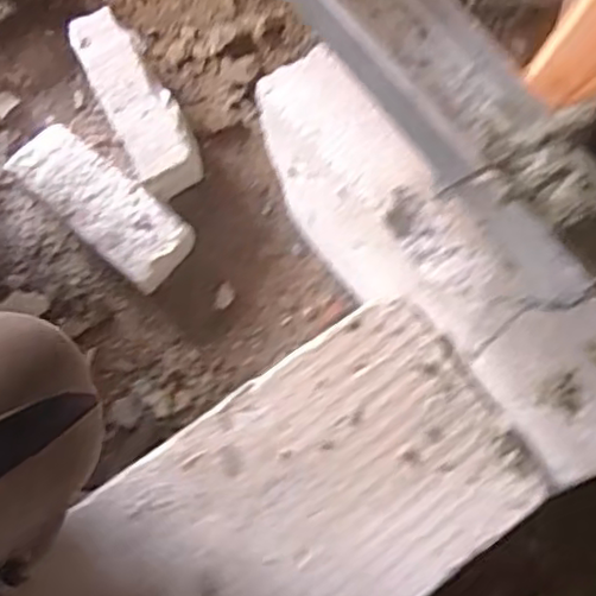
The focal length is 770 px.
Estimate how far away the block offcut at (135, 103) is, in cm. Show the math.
Opposite edges: (90, 13), (184, 191)
Actual span ≈ 20.5 cm
Span in pixels = √((184 - 90)² + (191 - 13)²) = 201 px
Depth = focal length × actual span / span in pixels = 770 × 20.5 / 201 = 78.5 cm
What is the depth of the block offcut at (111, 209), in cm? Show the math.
Opposite edges: (30, 140), (176, 268)
Actual span ≈ 19.5 cm
Span in pixels = √((176 - 30)² + (268 - 140)²) = 194 px
Depth = focal length × actual span / span in pixels = 770 × 19.5 / 194 = 77.4 cm
